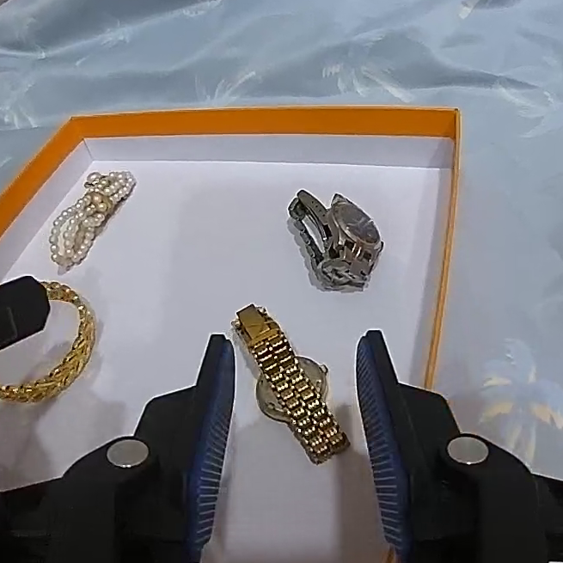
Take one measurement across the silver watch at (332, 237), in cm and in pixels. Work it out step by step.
Physical size: about 2.8 cm
Opposite edges: (306, 250), (371, 220)
Size in pixels = sqrt((371 - 306)^2 + (250 - 220)^2) = 72 px
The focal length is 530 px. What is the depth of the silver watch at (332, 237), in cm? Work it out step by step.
Depth = focal length * physical size / size in pixels = 530 * 2.8 / 72 = 20.6 cm
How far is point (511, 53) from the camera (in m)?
0.261
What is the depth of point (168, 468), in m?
0.075
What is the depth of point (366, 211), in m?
0.221
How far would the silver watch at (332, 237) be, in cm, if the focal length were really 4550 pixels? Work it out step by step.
Depth = focal length * physical size / size in pixels = 4550 * 2.8 / 72 = 176.9 cm
